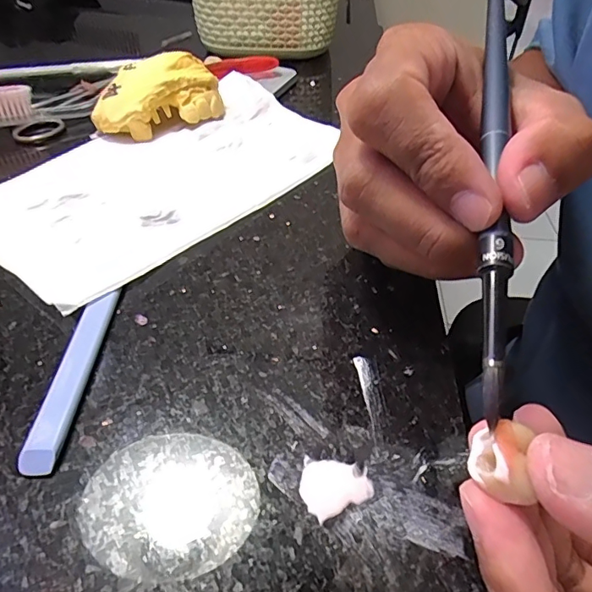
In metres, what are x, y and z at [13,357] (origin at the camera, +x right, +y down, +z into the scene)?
(-0.091, 0.020, 0.159)

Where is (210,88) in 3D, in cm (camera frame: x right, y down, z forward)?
(-4.6, -11.1, 26.4)

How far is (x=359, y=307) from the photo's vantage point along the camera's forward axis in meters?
0.180

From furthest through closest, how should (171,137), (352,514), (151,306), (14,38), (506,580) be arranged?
1. (14,38)
2. (171,137)
3. (151,306)
4. (352,514)
5. (506,580)

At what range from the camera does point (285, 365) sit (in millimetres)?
159

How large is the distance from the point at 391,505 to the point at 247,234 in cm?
12.4

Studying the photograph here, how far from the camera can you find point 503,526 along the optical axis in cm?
10.4

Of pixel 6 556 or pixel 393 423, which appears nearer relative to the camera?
pixel 6 556

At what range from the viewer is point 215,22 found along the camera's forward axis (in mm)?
358

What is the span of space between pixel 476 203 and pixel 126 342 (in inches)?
4.58

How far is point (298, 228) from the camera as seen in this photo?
0.709 feet

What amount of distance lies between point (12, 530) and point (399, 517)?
0.095 metres

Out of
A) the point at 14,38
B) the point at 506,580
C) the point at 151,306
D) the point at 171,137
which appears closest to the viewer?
the point at 506,580

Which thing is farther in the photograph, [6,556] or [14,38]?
[14,38]

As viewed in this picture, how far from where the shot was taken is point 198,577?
11.3 centimetres

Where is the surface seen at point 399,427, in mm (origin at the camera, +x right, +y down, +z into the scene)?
(30, 38, 144)

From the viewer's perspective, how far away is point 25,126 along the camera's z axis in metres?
0.277

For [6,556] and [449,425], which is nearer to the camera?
[6,556]

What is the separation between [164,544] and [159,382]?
4.9cm

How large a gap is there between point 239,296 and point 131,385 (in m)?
0.051

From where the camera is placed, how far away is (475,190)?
12.6 centimetres

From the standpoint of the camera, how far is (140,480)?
0.424 feet

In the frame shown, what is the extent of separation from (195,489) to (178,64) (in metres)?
0.212
